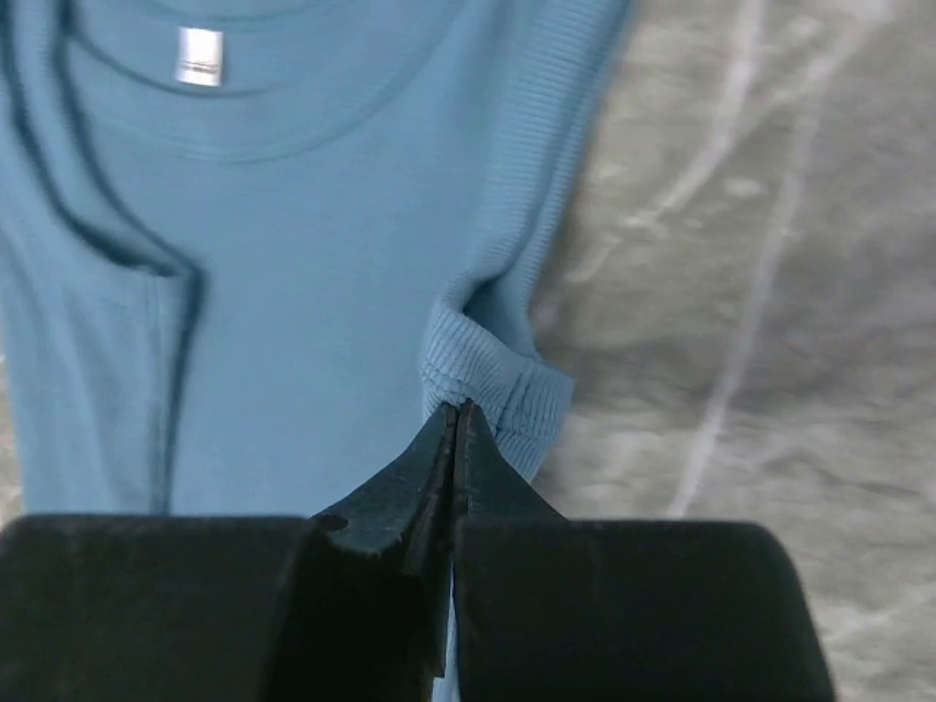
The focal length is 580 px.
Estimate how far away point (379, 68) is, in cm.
17.1
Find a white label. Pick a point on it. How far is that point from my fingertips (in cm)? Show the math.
Where the fingertips would meet: at (459, 419), depth ≈ 14.9 cm
White label: at (199, 44), depth ≈ 18.1 cm
Forward = object depth - fingertip depth = 18.1 - 14.9 = 3.2 cm
Right of the fingertips ≈ -8.4 cm
Down from the fingertips ≈ -11.5 cm
Total distance = √(forward² + right² + down²) = √(3.2² + (-8.4)² + (-11.5)²) = 14.6 cm
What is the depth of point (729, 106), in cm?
15.3
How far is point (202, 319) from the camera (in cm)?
20.9
